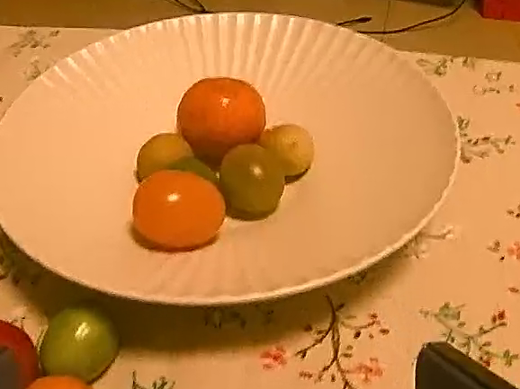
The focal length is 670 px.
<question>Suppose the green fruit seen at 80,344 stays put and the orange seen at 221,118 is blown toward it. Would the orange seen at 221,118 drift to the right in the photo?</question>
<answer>no</answer>
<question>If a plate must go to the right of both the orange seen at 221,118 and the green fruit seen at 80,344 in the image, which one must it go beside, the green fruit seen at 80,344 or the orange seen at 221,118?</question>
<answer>the orange</answer>
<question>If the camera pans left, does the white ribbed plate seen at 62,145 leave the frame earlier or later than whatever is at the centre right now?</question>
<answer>later</answer>
